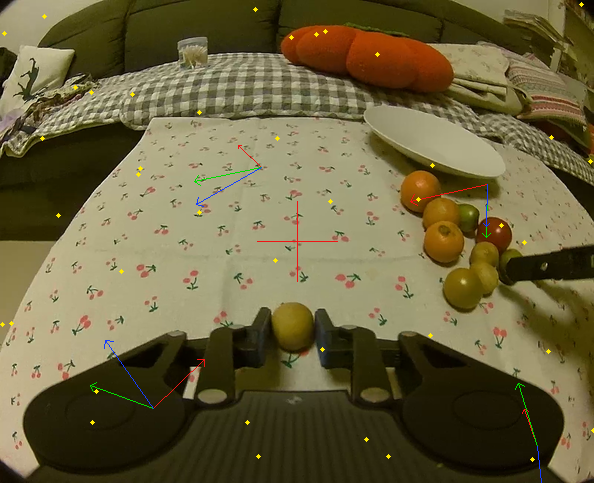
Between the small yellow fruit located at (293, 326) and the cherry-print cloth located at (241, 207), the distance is 140 mm.
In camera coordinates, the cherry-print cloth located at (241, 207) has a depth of 241 mm.
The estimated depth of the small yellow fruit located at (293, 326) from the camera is 133 mm.
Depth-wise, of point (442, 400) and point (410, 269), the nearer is point (442, 400).
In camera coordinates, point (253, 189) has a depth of 262 mm.
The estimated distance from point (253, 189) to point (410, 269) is 161 mm.
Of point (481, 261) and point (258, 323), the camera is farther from point (481, 261).
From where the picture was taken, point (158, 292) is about 173 mm away.
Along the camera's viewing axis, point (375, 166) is 296 mm out.
